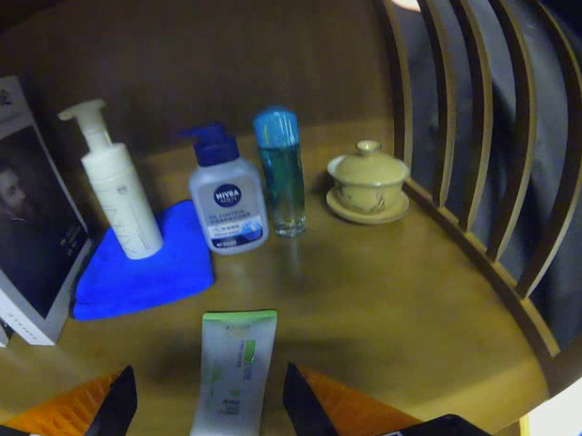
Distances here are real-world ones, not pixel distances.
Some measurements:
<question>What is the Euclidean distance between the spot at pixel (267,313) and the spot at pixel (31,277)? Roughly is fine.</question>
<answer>approx. 20cm</answer>
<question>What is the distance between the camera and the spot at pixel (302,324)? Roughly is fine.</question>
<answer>approx. 22cm</answer>
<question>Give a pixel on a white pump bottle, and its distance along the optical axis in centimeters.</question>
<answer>(117,184), 23cm</answer>
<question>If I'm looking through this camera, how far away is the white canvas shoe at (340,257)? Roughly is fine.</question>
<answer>white canvas shoe not visible</answer>
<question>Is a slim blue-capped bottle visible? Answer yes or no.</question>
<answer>yes</answer>
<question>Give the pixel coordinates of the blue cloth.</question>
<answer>(150,272)</answer>
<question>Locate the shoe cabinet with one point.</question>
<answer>no shoe cabinet visible</answer>
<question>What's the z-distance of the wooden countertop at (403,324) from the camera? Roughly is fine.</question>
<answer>approx. 21cm</answer>
